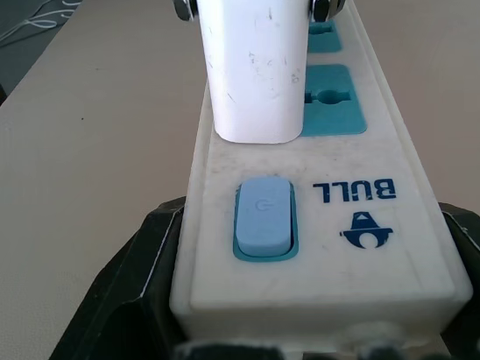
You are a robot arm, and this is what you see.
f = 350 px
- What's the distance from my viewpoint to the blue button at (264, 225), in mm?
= 67
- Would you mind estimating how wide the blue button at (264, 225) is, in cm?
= 1.0
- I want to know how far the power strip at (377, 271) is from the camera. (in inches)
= 2.5
